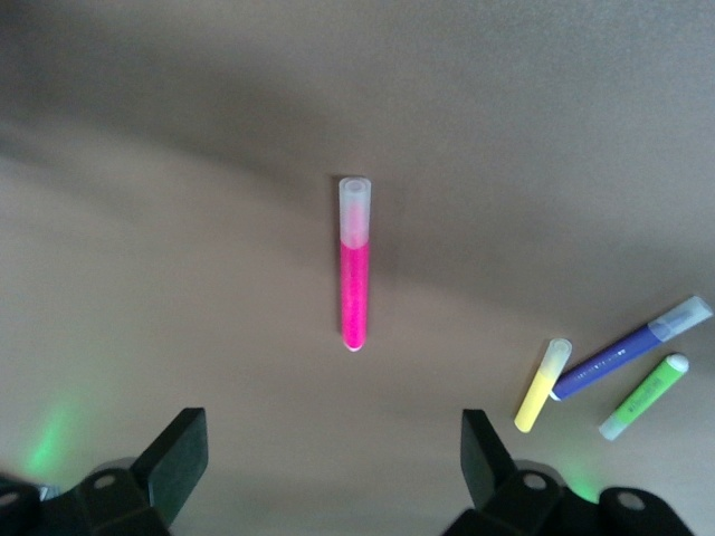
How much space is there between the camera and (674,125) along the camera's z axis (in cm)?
19.3

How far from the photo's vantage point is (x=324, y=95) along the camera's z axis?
18.0cm

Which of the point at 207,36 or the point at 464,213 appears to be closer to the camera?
the point at 207,36

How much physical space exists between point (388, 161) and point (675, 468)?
55.1 cm

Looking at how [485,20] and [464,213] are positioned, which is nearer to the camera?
[485,20]

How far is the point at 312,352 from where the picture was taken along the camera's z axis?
31.5 centimetres

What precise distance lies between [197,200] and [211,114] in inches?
1.92

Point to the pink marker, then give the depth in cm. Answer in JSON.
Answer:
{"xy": [354, 269], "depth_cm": 24.3}

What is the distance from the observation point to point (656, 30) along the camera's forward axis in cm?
16.5

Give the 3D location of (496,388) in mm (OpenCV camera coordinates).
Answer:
(113, 96, 359)

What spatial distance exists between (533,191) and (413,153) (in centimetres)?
6.6

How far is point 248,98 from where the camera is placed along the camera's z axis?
0.593ft

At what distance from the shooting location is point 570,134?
0.195 m

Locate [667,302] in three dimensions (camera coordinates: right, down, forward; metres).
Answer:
(0.202, 0.019, 0.282)

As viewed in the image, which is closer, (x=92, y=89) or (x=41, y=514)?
(x=41, y=514)

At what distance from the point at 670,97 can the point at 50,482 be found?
0.660 metres

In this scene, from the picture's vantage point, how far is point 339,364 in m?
0.327

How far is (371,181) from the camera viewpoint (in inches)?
8.32
